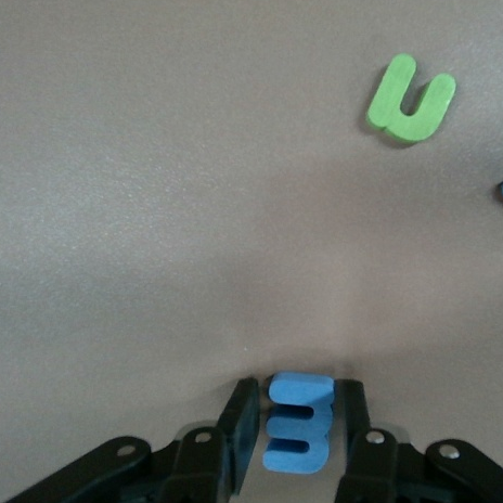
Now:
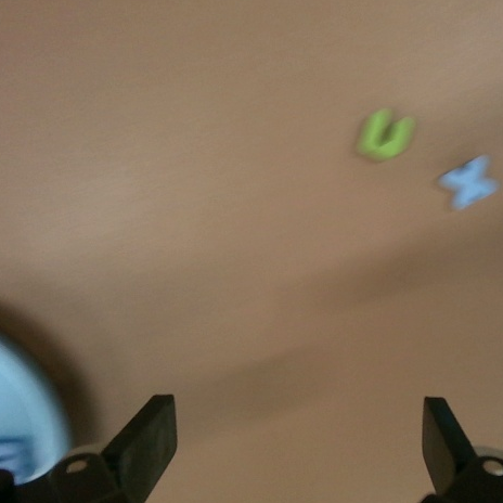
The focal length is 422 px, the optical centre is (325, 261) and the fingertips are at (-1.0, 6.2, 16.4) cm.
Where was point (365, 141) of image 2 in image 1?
[377, 106]
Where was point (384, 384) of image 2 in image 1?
out of view
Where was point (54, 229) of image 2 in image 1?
out of view
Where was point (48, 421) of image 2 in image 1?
out of view
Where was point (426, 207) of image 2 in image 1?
[481, 231]
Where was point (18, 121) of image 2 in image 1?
out of view
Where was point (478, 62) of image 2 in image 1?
out of view
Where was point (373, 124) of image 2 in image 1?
[393, 76]
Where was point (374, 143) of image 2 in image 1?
[392, 111]
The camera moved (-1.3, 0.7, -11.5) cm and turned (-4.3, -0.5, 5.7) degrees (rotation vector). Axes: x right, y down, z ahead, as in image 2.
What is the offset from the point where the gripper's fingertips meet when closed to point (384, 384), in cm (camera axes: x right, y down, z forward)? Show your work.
Match in image 1: out of view, so can't triangulate
Depth by eye: about 28.7 cm
Right of the camera = (x - centre x) * depth / focal length = (384 - 325) * 28.7 / 422 = 4.0 cm
Down from the camera = (y - centre y) * depth / focal length = (384 - 261) * 28.7 / 422 = 8.4 cm
Offset = (right, down, depth) - fingertips = (4.0, 8.4, 28.7) - (-1.0, 6.2, 16.4) = (5.0, 2.2, 12.3) cm
Between the fingers? no
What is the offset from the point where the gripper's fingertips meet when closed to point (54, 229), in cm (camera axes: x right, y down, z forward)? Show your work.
Match in image 1: out of view, so can't triangulate
Depth by eye: about 26.2 cm
Right of the camera: about -17.0 cm
Down from the camera: about -2.0 cm
Offset = (right, down, depth) - fingertips = (-17.0, -2.0, 26.2) - (-1.0, 6.2, 16.4) = (-16.0, -8.2, 9.8) cm
Between the fingers? no
